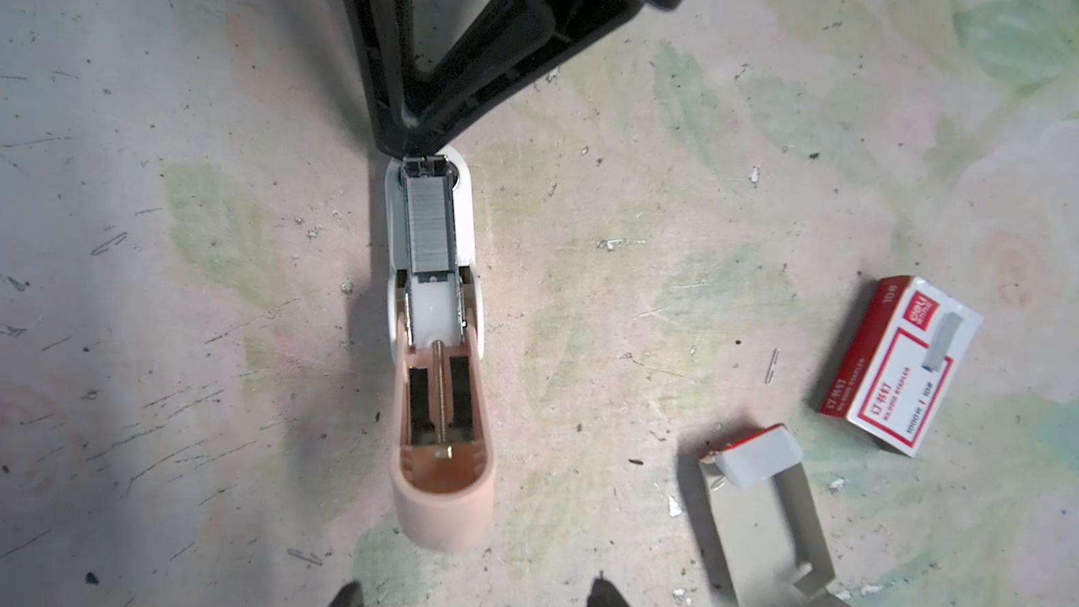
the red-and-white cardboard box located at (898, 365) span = 52 millimetres
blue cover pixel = no blue cover in this image
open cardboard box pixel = (764, 529)
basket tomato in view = nope
